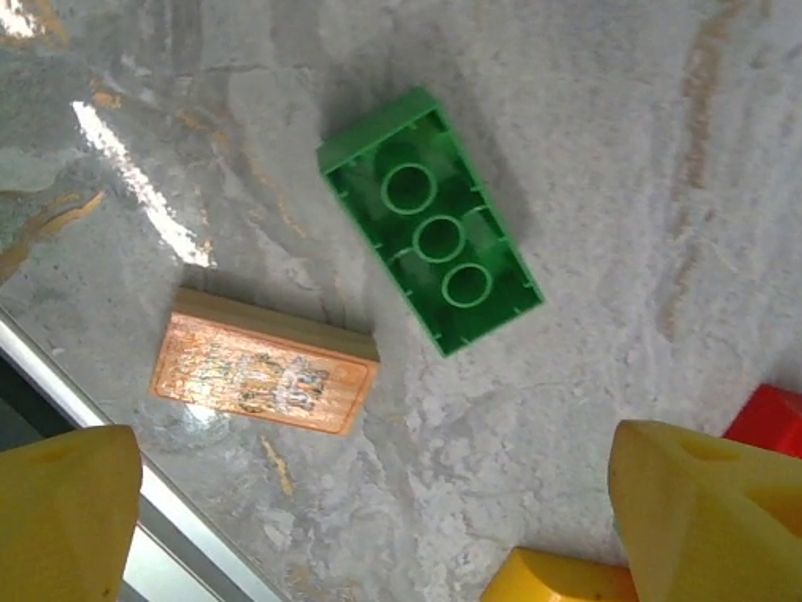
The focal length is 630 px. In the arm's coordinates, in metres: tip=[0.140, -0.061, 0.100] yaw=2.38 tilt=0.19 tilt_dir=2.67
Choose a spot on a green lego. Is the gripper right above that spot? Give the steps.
Green lego: at (431, 218)
Going straight down, the gripper lands at: (315, 229)
Gap right in the image ≈ 0.026 m
Gap up in the image ≈ 0.010 m
Image right, in the arm's axes = (cos(yaw), sin(yaw)) = (cos(2.38), sin(2.38)) = (-0.724, 0.690)
Image up, in the arm's axes = (-sin(yaw), cos(yaw)) = (-0.690, -0.724)
Move = gap right × image right + gap up × image up = 0.026 × (-0.724, 0.690) + 0.010 × (-0.690, -0.724) = (-0.026, 0.011) m
Goal = tip + move = (0.140, -0.061) + (-0.026, 0.011) = (0.114, -0.050) m
Length of the move = √((-0.026)² + 0.011²) = 0.028 m
Lined up (within 0.02 m)? 0.028 ≥ 0.02, so no
